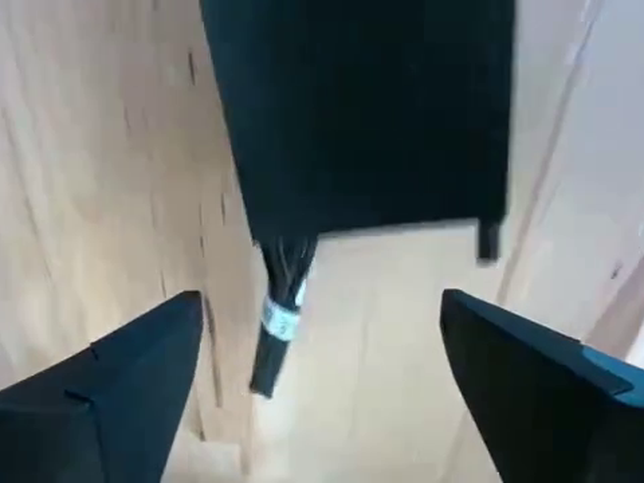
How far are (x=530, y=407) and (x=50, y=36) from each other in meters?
0.143

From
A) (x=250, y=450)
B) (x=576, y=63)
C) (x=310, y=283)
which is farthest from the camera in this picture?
(x=250, y=450)

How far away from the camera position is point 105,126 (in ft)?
0.410

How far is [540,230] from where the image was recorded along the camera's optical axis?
0.134 metres

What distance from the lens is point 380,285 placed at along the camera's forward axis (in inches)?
5.70

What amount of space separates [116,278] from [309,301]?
6.9 cm

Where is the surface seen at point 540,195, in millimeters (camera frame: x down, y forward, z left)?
(-13, 129, -62)

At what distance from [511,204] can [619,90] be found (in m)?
0.038

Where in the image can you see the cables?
(278, 309)

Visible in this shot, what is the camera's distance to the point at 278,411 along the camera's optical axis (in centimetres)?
17.5

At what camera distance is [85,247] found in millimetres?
146

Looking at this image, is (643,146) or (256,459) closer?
(643,146)

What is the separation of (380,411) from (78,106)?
15.0 cm

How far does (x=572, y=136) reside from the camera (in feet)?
0.396

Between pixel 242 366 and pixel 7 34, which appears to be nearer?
pixel 7 34

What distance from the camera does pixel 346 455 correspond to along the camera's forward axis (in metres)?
0.185

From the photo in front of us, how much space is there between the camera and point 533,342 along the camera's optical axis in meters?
0.079

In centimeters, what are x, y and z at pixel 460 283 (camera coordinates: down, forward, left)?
(1.4, 14.4, -4.4)
